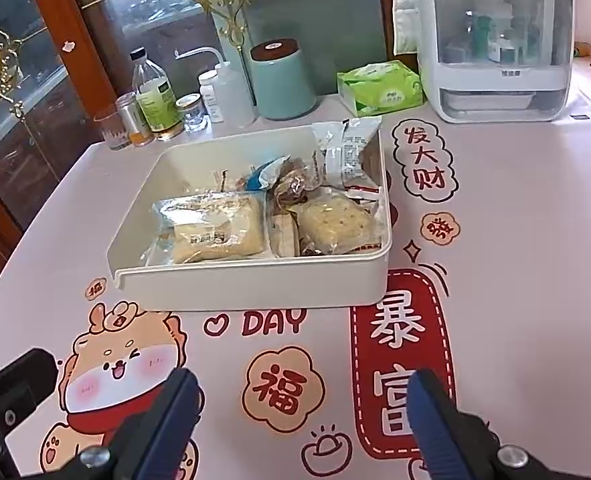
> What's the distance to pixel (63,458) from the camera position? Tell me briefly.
Close to 34.9 centimeters.
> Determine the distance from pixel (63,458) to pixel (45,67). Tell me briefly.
Just about 88.8 centimeters.
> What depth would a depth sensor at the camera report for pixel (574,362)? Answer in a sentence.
The camera is 31.7 centimeters from pixel (574,362).
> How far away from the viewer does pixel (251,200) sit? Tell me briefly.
Approximately 48.7 centimeters.
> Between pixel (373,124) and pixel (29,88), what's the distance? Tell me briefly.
Roughly 89.8 centimeters in a straight line.
